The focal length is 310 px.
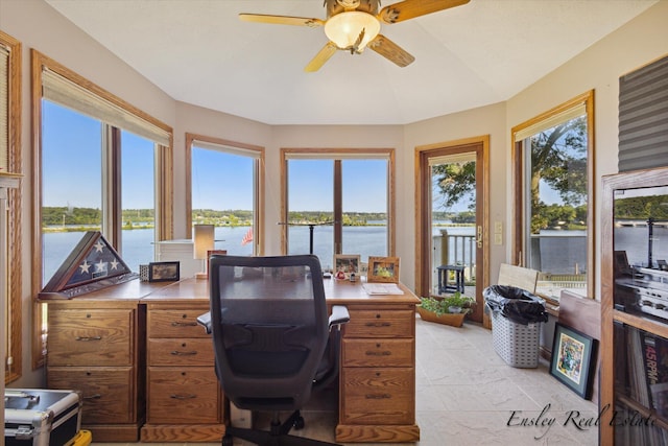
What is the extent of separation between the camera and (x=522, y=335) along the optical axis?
102 inches

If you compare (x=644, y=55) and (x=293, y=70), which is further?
(x=293, y=70)

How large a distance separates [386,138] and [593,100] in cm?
213

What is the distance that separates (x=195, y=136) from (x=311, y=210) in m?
1.61

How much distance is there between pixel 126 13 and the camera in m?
2.02

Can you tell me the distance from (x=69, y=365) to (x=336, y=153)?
3.21 m

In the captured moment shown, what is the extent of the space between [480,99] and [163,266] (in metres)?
3.46

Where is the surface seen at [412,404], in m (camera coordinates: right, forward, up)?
(0.45, 1.78, -1.04)

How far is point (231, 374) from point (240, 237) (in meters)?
2.63

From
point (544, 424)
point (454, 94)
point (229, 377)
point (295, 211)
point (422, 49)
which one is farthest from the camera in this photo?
point (295, 211)

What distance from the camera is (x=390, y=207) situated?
4.06 meters

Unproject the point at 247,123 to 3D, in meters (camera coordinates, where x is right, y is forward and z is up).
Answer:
(-1.04, 3.77, 1.20)

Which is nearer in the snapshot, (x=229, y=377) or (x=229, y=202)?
(x=229, y=377)

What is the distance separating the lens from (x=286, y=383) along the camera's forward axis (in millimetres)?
1351

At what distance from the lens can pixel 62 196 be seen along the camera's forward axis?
206 cm

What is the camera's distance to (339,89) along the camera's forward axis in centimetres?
335

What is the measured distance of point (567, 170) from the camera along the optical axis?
2.72 meters

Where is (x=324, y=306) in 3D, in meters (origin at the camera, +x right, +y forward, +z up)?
(-0.04, 1.36, -0.36)

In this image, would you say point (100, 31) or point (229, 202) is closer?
point (100, 31)

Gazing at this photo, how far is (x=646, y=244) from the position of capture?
1.37 m

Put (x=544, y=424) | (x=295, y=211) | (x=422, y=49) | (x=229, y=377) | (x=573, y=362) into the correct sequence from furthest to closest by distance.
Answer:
(x=295, y=211) > (x=422, y=49) > (x=573, y=362) > (x=544, y=424) > (x=229, y=377)

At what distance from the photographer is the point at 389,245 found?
407cm

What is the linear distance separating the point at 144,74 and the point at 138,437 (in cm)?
269
